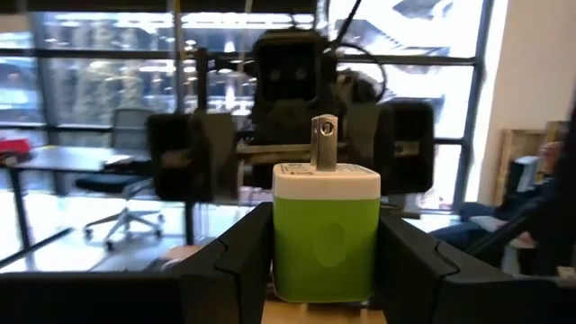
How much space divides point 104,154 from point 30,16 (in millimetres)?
2255

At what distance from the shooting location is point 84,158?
197.9 cm

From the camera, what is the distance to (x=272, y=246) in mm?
91

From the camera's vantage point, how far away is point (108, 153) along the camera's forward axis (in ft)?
7.203

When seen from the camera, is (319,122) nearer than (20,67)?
Yes

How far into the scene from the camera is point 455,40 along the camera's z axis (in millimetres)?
2999

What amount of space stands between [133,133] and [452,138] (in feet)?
10.741

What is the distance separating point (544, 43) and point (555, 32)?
0.116m

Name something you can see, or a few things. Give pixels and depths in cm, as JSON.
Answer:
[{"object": "green block", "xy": [326, 229], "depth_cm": 8.2}]

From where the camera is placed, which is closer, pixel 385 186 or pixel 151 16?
pixel 385 186

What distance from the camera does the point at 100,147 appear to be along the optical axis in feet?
10.946

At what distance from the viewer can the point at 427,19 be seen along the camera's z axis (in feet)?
9.746

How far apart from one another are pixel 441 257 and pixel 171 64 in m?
3.532

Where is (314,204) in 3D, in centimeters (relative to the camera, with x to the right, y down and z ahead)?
(0.7, 1.1, 8.2)

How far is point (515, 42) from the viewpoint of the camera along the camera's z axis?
2.640 meters

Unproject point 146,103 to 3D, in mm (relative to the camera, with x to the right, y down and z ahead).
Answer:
(-1617, -682, 3243)

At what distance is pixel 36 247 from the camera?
2.335m

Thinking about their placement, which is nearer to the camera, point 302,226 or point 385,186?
point 302,226
